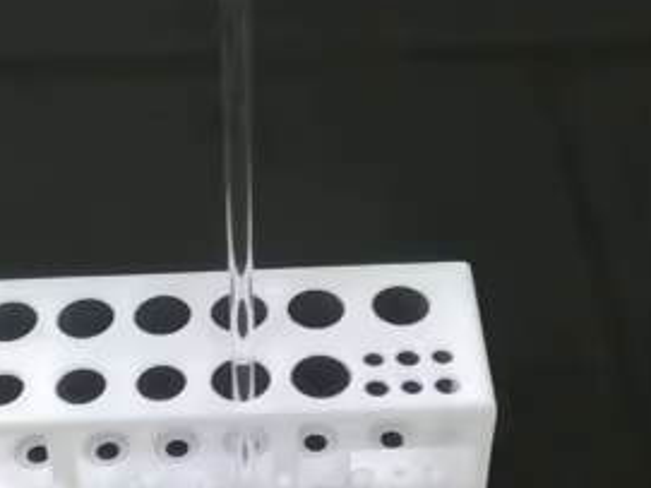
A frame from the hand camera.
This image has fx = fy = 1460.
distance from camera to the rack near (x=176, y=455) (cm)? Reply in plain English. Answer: Along the camera's viewing axis, the rack near (x=176, y=455) is 53.3 cm out.
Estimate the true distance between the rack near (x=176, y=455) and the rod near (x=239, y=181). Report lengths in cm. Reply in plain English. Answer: The segment joining the rack near (x=176, y=455) and the rod near (x=239, y=181) has a length of 11.7 cm.
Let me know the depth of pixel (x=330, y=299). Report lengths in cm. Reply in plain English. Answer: Pixel (x=330, y=299) lies at roughly 55.4 cm from the camera.
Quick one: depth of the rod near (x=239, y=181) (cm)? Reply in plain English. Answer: The depth of the rod near (x=239, y=181) is 47.3 cm.
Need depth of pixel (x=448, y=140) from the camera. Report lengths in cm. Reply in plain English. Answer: The range from the camera to pixel (x=448, y=140) is 74.6 cm.
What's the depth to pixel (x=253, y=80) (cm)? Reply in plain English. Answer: Judging by eye, pixel (x=253, y=80) is 77.9 cm from the camera.
